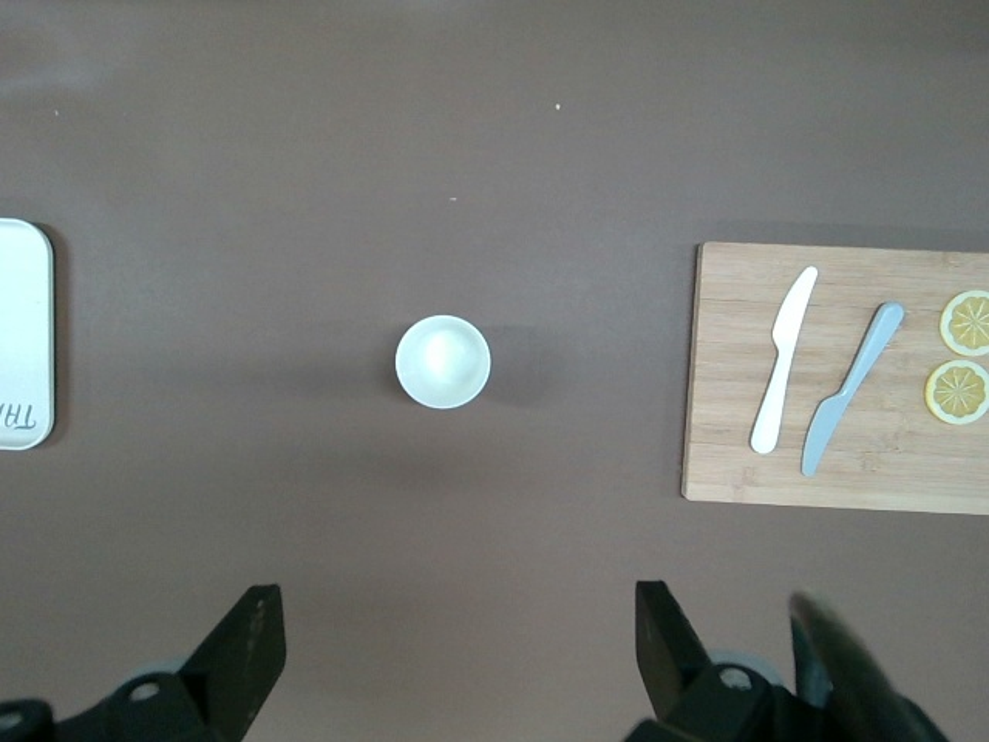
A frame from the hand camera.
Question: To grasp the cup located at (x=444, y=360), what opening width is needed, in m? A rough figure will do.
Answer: 0.08 meters.

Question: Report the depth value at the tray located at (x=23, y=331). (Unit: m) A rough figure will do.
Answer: 0.57 meters.

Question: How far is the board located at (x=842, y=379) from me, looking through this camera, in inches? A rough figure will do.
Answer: 21 inches.

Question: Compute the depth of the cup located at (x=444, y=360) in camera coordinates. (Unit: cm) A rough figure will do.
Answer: 54 centimeters.

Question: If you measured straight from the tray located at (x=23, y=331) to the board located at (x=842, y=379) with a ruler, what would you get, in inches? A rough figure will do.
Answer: 31 inches.

